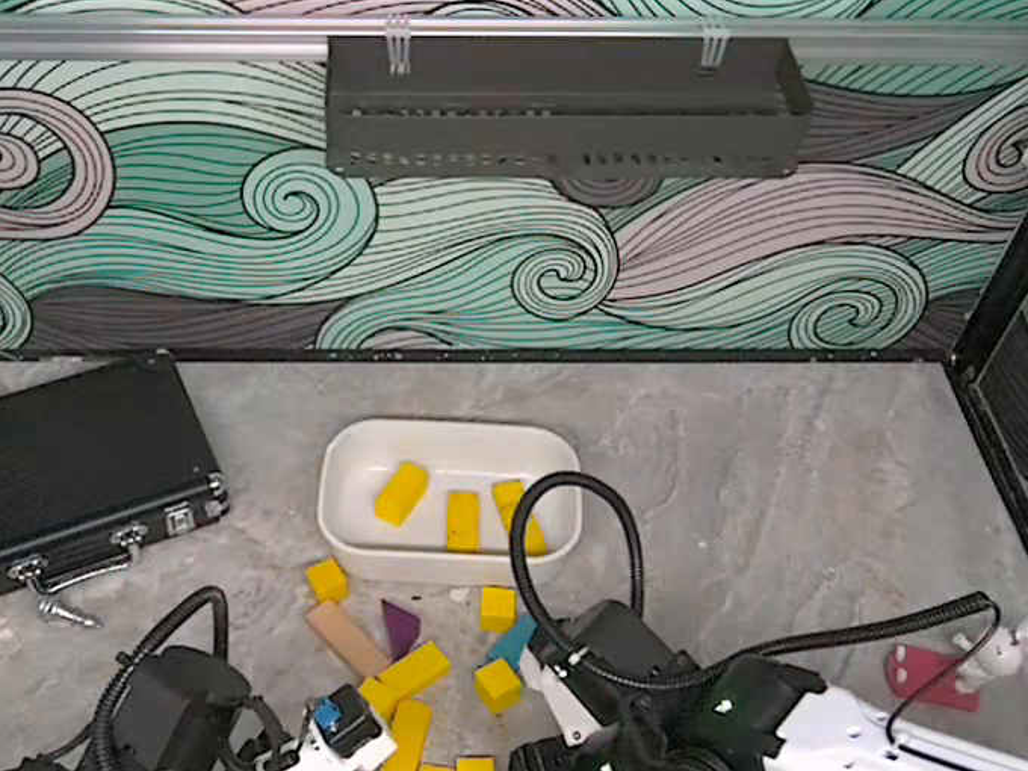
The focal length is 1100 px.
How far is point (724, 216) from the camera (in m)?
1.15
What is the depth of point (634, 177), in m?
1.12
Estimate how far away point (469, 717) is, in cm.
95.5
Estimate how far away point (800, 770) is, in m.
0.56
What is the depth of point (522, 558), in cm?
69.4
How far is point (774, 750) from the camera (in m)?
0.57
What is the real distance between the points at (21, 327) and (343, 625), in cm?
54.3
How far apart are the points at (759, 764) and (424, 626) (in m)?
0.46
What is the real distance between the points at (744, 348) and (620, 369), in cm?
16.0
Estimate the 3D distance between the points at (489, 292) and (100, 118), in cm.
44.7
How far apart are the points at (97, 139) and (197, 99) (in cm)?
11.5
